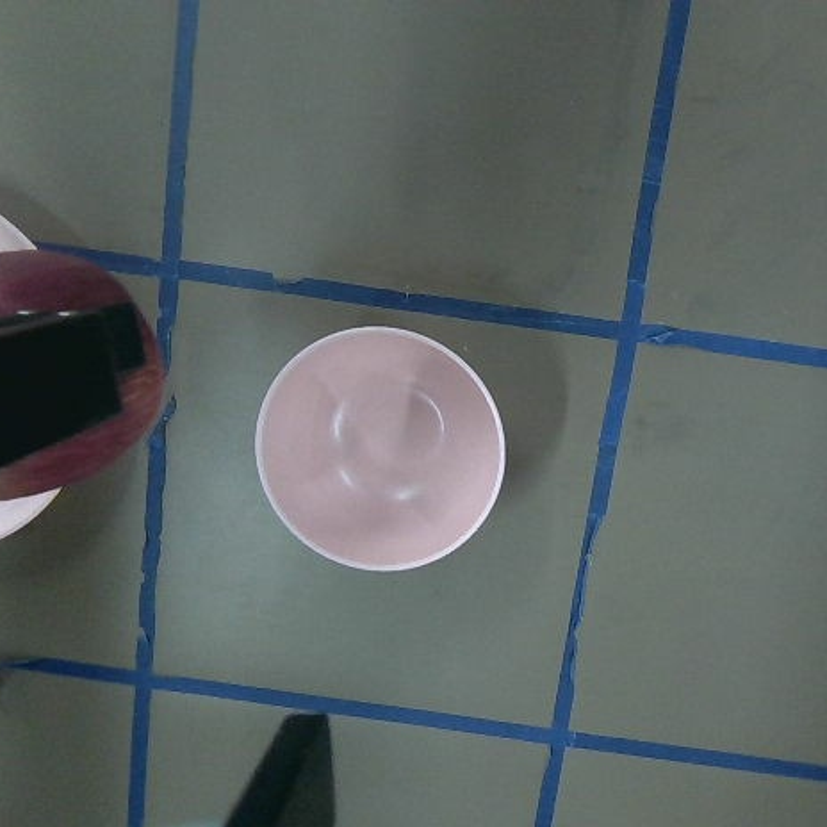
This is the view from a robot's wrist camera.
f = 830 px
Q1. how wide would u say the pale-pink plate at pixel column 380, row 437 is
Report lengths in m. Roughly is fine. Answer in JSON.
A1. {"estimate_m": 0.12}

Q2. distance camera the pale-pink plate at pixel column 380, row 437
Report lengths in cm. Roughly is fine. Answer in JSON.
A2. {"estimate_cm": 45}

